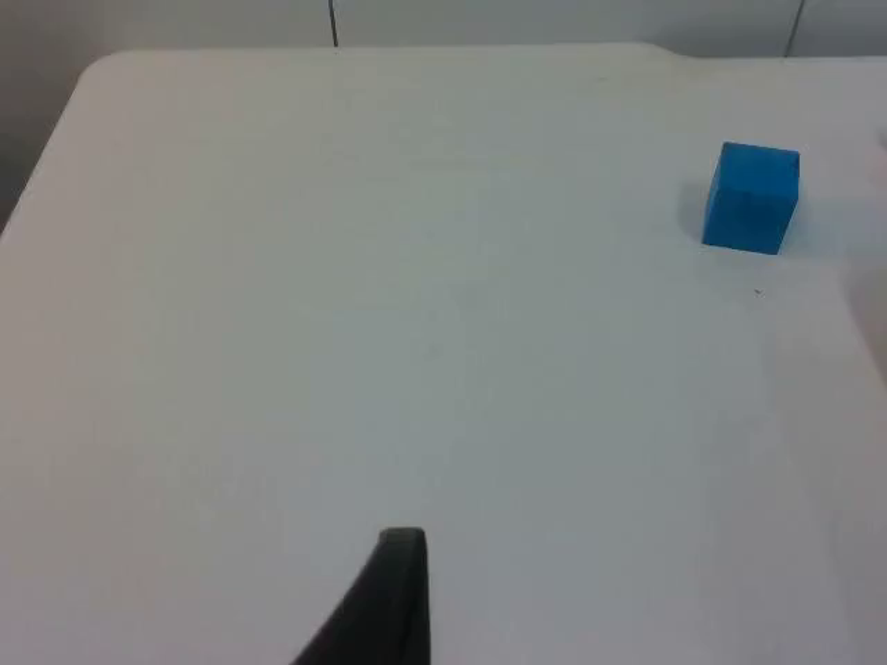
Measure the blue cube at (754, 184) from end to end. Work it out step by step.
Real span: about 6.9 cm
Edge pixels: (745, 250), (760, 145)
Span in the image = sqrt((760 - 745)^2 + (250 - 145)^2) = 106 px
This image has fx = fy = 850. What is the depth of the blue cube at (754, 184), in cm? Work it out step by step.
Distance = focal length * real span / span in the image = 850 * 6.9 / 106 = 55.3 cm
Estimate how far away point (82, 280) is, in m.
0.562
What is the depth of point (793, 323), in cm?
53.3
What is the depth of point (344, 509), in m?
0.448
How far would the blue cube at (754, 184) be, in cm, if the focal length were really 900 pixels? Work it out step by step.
Distance = focal length * real span / span in the image = 900 * 6.9 / 106 = 58.6 cm
